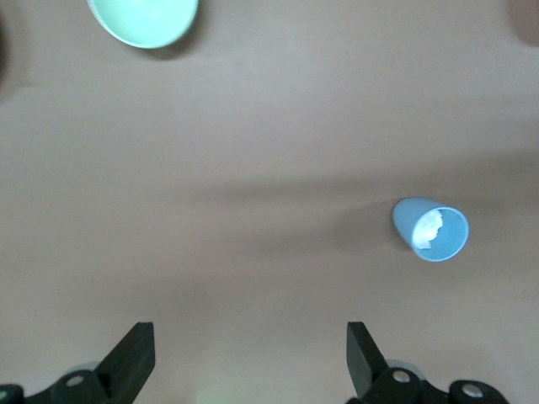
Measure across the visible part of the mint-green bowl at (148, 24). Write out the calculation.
Actual size ≈ 11.1 cm
Opposite edges: (100, 24), (191, 24)
Size in the image = 191 - 100 = 91 px
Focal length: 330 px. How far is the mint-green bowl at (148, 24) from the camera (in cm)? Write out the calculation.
Depth = focal length · actual size / size in the image = 330 · 11.1 / 91 = 40.3 cm
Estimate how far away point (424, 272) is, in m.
0.562
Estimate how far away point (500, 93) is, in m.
0.480
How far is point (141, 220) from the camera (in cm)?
52.1
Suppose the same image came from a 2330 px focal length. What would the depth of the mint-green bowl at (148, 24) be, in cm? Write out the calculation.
Depth = focal length · actual size / size in the image = 2330 · 11.1 / 91 = 284.2 cm
